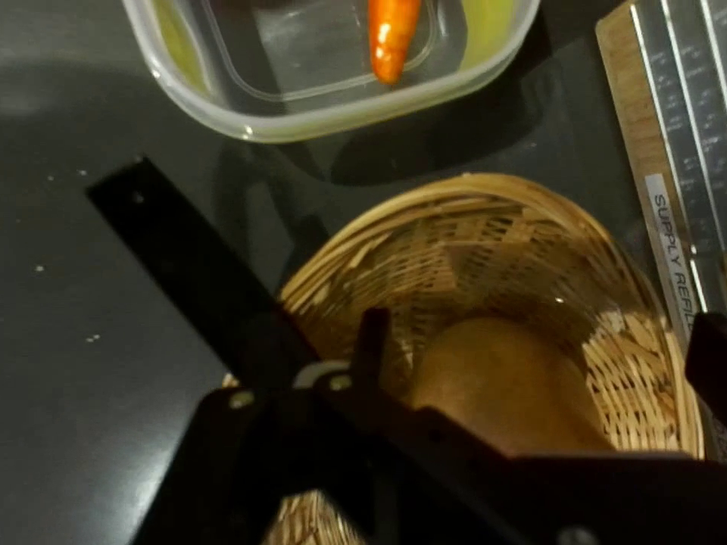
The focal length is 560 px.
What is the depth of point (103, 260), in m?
0.202
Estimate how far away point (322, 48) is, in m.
0.210
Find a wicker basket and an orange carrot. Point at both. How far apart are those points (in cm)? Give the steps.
Wicker basket: pixel (478, 244), depth ≈ 18.2 cm
Orange carrot: pixel (384, 36), depth ≈ 19.3 cm
Offset across the image ≈ 8.0 cm
Depth offset = 19.3 - 18.2 = 1.1 cm
Straight-line distance = √(offset across the image² + depth offset²) = √(8.0² + 1.1²) = 8.1 cm
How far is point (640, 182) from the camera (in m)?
0.236
